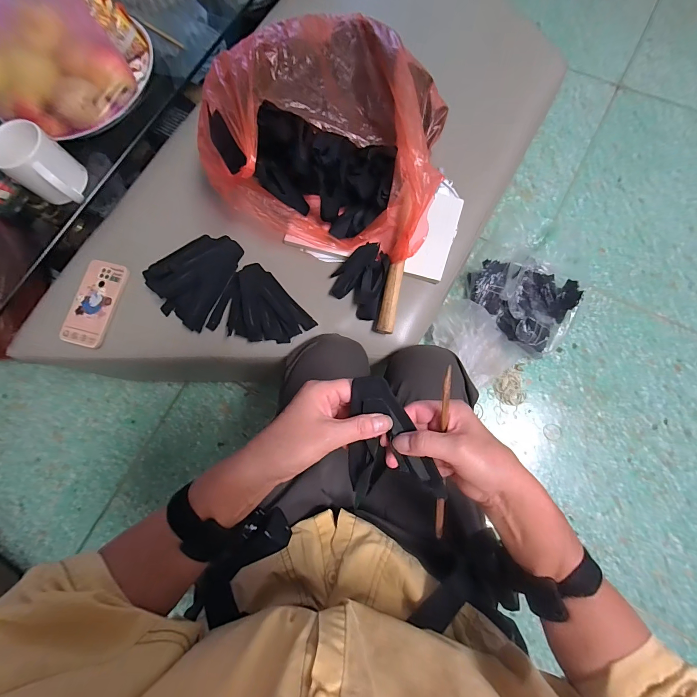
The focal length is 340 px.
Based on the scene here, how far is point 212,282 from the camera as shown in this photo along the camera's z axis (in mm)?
579

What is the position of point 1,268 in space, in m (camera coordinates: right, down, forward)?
(-0.796, -0.184, 0.799)

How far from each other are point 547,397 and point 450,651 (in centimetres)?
77.1

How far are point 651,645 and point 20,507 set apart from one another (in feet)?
4.114

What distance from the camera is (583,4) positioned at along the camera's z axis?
1095mm

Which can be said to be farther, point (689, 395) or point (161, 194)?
point (689, 395)

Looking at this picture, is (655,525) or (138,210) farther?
(655,525)

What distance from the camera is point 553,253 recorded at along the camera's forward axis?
0.875m

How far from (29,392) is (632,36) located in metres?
2.143

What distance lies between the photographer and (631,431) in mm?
840

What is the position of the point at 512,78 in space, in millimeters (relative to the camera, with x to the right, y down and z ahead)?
(361, -592, 722)

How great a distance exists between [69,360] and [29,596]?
1.459ft

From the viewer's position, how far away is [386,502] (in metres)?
0.484

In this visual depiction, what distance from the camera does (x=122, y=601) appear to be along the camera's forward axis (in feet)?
0.839

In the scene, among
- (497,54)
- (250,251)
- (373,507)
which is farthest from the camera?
(497,54)

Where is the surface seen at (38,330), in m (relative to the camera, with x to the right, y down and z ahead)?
(-0.531, -0.031, 0.597)

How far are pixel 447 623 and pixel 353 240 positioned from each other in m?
0.520

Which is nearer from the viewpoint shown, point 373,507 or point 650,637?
point 650,637

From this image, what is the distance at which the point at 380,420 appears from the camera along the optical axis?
29.4 cm

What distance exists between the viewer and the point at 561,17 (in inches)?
42.82

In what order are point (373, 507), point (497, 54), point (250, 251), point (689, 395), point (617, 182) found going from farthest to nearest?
point (617, 182), point (689, 395), point (497, 54), point (250, 251), point (373, 507)

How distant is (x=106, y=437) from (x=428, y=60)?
1236 millimetres

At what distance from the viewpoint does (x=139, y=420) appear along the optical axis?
2.989 ft
